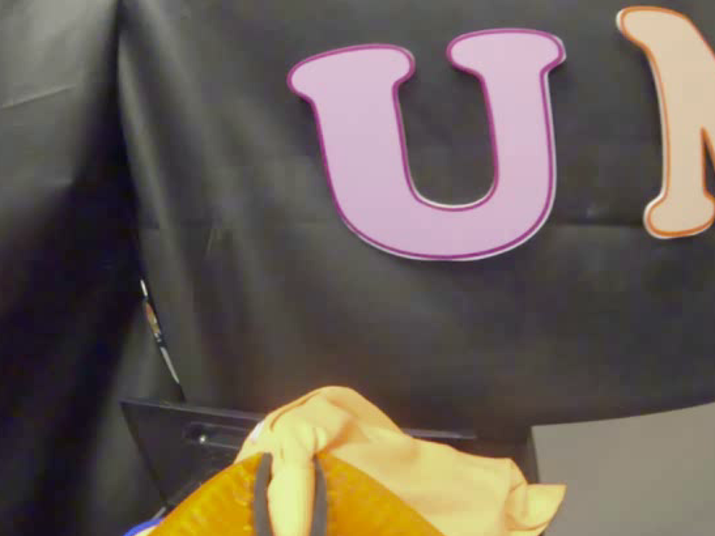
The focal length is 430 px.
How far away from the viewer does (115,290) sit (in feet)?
1.574

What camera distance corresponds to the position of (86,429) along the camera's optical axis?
0.425 meters

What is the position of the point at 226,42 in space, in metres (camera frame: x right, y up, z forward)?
(-0.155, 0.334, 0.459)

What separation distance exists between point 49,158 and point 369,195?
1.244 feet

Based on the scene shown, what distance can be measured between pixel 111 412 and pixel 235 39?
58.0 centimetres

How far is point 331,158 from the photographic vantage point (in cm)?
50.7

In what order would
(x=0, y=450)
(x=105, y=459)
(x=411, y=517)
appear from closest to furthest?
1. (x=411, y=517)
2. (x=0, y=450)
3. (x=105, y=459)

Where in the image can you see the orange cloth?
(424, 476)

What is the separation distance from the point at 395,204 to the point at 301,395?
0.358 metres

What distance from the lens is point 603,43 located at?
13.72 inches

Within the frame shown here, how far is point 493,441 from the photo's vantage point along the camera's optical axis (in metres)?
0.572

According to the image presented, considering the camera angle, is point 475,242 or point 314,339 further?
point 314,339

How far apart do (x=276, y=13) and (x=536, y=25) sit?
0.303m

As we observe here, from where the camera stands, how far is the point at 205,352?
57.7cm

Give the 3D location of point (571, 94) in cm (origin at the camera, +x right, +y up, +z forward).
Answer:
(23.9, 21.2, 38.8)

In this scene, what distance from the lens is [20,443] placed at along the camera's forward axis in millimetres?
328

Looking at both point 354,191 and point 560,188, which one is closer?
point 560,188

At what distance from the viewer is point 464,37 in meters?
0.391
